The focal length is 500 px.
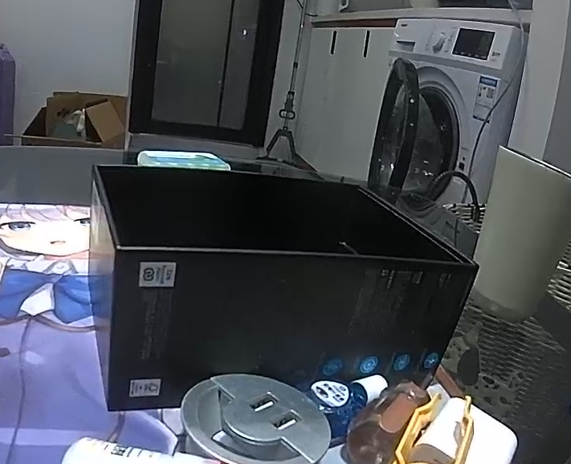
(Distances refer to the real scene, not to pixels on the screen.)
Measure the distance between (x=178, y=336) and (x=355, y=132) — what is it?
2.004 meters

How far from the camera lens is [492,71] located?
109.0 centimetres

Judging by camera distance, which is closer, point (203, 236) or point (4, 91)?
point (203, 236)

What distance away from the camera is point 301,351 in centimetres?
21.1

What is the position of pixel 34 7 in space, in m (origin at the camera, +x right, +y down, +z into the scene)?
(-0.935, -0.984, 1.707)

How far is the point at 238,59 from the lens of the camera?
2670 millimetres

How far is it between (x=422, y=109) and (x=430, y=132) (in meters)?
0.067

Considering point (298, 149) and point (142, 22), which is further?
point (298, 149)

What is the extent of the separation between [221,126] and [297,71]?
1.784 ft

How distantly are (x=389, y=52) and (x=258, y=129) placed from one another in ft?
4.180

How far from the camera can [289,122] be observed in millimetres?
2766

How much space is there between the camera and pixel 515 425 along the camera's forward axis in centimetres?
25.2

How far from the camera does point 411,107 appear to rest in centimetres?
116.8

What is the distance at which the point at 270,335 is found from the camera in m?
0.200

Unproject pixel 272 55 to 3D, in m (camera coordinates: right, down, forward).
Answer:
(-0.024, -0.989, 2.664)

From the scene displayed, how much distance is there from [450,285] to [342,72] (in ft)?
7.101

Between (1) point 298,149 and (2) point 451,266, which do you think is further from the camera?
(1) point 298,149

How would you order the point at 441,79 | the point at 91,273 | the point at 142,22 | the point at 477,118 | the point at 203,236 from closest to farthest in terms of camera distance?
the point at 91,273, the point at 203,236, the point at 477,118, the point at 441,79, the point at 142,22

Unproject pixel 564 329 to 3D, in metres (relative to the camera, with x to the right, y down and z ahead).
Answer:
(0.281, 0.076, 0.426)

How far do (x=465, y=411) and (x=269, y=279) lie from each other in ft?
0.306

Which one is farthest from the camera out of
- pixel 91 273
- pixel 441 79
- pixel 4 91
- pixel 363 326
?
pixel 4 91

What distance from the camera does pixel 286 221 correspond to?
0.322 meters

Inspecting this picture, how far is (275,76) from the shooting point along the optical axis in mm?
2704
